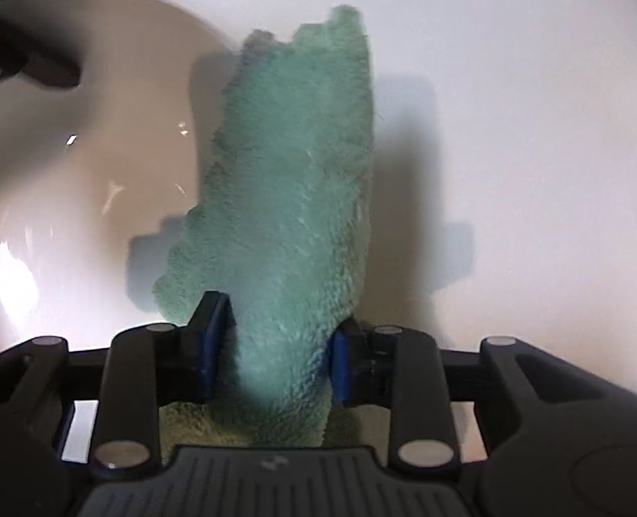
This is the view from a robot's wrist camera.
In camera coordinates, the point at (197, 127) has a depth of 0.19 meters.
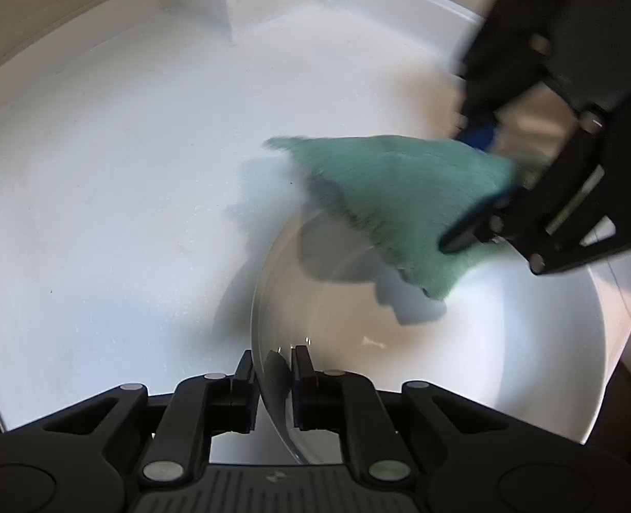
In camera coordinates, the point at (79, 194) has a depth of 0.24 meters.
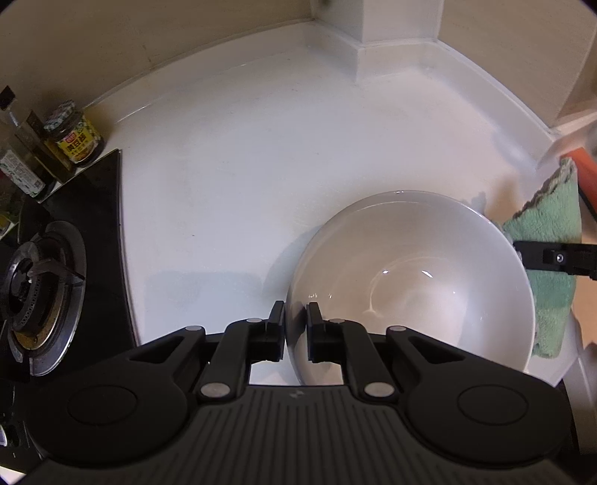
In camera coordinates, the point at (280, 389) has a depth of 0.06 meters.
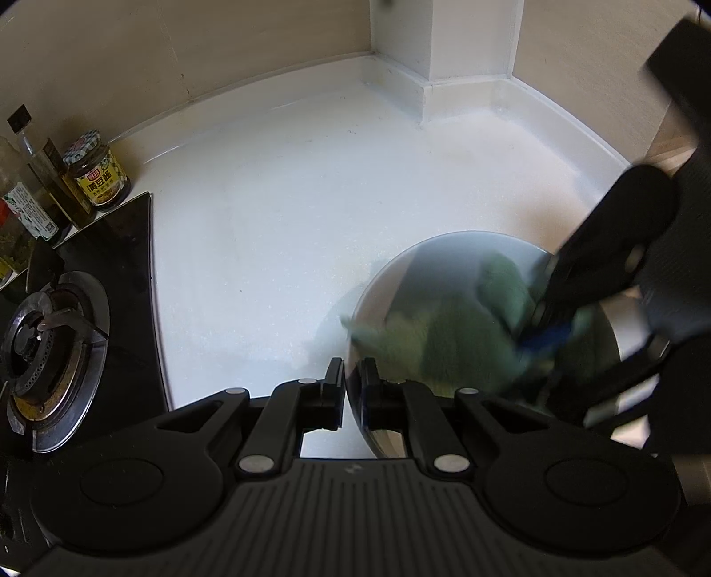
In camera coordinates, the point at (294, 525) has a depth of 0.04 meters.
